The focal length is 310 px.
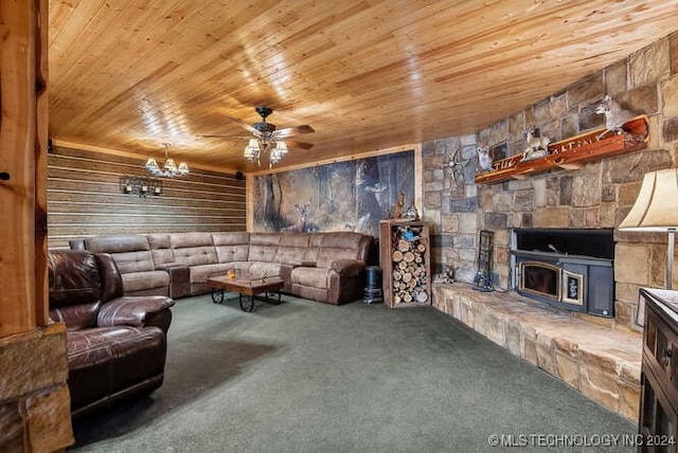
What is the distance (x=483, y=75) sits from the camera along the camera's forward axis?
2.50 meters

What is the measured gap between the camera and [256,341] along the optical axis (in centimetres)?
300

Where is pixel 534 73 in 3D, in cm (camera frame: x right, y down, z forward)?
(157, -123, 246)

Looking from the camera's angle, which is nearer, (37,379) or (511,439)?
(37,379)

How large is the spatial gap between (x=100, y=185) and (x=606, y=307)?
21.6ft

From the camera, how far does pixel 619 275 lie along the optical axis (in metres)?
2.27

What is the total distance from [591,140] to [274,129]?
2842mm

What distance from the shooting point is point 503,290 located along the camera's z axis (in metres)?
3.48

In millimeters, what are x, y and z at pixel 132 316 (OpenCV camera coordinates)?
(-1488, 654, 2203)

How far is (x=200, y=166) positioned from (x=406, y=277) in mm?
4650

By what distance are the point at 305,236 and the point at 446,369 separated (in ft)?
12.3

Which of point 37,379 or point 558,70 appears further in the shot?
point 558,70

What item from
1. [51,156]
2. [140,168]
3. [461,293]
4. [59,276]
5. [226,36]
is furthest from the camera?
[140,168]

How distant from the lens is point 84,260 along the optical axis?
2486 millimetres

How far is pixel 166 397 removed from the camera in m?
2.04

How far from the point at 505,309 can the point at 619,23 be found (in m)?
2.26

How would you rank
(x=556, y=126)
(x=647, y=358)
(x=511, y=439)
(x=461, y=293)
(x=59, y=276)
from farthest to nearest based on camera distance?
1. (x=461, y=293)
2. (x=556, y=126)
3. (x=59, y=276)
4. (x=511, y=439)
5. (x=647, y=358)

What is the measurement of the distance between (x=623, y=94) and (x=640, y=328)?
168 cm

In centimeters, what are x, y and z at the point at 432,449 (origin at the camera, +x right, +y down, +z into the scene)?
(48, 114, 156)

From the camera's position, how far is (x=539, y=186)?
120 inches

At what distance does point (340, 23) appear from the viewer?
5.98 ft

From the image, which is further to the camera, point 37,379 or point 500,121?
point 500,121

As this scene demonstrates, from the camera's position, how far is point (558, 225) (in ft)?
9.21
